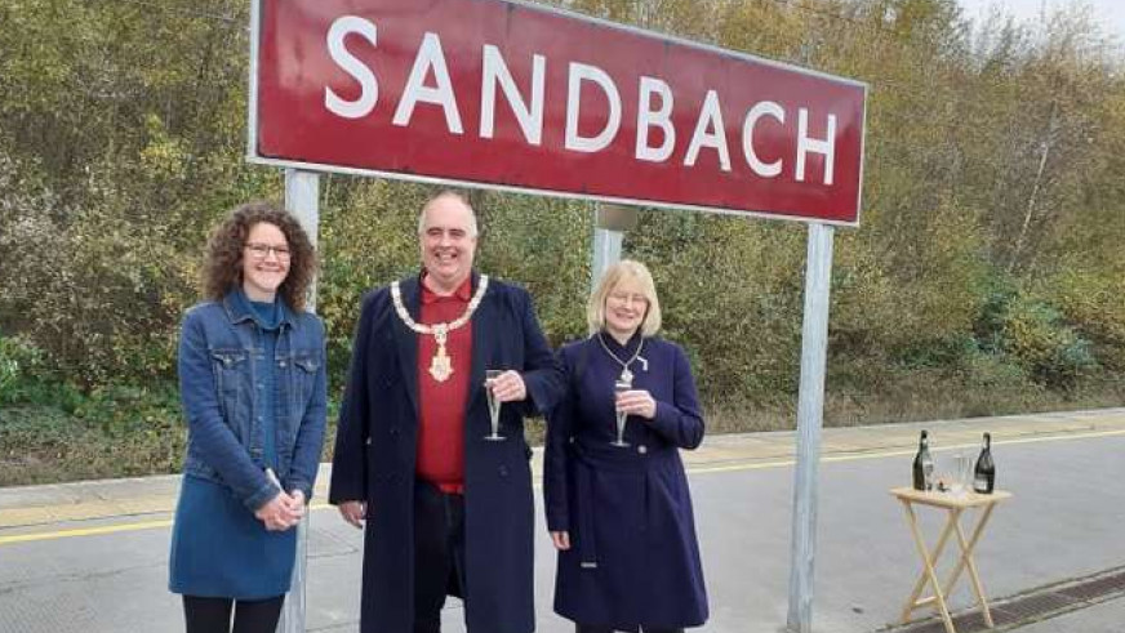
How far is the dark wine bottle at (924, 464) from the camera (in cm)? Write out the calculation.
Opposite edges: (923, 429), (923, 491)
True size ≈ 30.0 cm
Size in the image = 491 - 429 = 62 px
Focal length ≈ 1020 px
Distance from the camera = focal length * true size / size in the image = 1020 * 30.0 / 62 = 493.5 cm
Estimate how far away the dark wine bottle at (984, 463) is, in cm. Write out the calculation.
Opposite edges: (984, 432), (984, 494)
True size ≈ 31.0 cm
Size in the image = 494 - 432 = 62 px
Distance from the camera = focal length * true size / size in the image = 1020 * 31.0 / 62 = 510.0 cm
